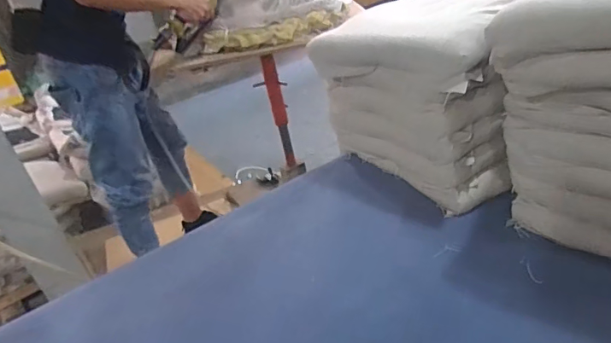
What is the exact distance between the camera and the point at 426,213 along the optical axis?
1.079 m

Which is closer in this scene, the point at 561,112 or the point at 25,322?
the point at 561,112

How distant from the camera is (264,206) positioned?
121.2cm

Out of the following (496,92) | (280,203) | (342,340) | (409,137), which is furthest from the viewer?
(280,203)

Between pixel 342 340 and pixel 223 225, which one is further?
pixel 223 225

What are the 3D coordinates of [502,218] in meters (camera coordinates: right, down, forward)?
(0.433, 0.104, 1.004)

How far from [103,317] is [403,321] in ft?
1.900

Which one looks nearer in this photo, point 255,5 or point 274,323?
point 274,323

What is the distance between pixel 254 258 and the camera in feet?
3.489

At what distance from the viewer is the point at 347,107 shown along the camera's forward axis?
1248 millimetres

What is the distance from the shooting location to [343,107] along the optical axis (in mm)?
1259

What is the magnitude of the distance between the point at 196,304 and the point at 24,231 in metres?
0.920

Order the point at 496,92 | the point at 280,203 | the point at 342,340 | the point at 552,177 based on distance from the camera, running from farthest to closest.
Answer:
the point at 280,203 → the point at 496,92 → the point at 552,177 → the point at 342,340

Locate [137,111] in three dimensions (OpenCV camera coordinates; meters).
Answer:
(-0.486, -0.177, 1.535)

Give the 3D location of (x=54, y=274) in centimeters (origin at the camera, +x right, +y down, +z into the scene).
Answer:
(-77.0, 32.5, 164.2)

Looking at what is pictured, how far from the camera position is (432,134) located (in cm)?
101.6

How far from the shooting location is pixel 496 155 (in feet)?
3.487

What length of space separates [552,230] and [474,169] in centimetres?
21.6

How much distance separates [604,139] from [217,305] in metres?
0.776

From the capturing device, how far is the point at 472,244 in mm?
966

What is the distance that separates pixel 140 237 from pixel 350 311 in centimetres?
91.3

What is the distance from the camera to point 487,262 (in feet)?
2.994

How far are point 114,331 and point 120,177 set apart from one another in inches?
26.84
